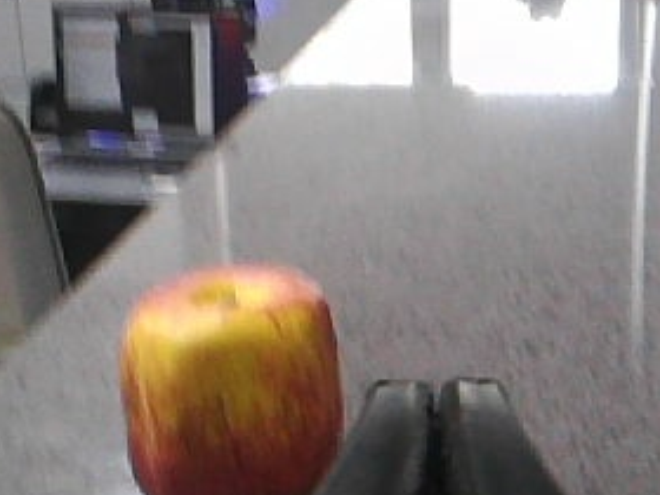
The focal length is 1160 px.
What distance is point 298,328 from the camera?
1.134 ft

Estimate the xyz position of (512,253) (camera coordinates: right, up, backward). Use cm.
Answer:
(8.9, -0.3, -56.6)

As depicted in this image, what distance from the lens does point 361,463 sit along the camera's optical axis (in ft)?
0.343

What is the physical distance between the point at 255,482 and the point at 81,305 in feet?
0.686

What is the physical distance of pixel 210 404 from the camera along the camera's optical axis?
0.335 meters

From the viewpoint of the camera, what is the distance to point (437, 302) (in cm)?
51.3

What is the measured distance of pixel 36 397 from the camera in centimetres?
44.6

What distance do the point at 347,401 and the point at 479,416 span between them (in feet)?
1.057

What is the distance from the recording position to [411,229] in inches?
23.81

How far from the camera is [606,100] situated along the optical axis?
2.750 feet

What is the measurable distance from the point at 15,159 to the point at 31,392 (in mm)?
477

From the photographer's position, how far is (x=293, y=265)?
22.16 inches

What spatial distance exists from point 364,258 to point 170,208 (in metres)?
0.138

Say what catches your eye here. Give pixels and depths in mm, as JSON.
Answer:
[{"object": "apple", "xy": [234, 392], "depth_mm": 336}]

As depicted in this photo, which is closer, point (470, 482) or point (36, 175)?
point (470, 482)

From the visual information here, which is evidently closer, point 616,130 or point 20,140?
point 616,130

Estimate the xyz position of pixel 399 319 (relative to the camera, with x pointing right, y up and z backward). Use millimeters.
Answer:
(30, -31, -499)

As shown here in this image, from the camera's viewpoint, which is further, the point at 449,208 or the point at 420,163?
the point at 420,163
